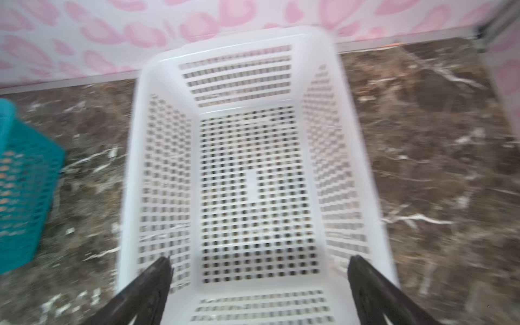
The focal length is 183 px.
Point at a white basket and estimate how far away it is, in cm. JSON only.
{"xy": [224, 47], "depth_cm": 25.2}
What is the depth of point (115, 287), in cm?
28.5
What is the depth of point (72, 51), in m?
0.37
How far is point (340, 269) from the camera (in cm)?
24.8
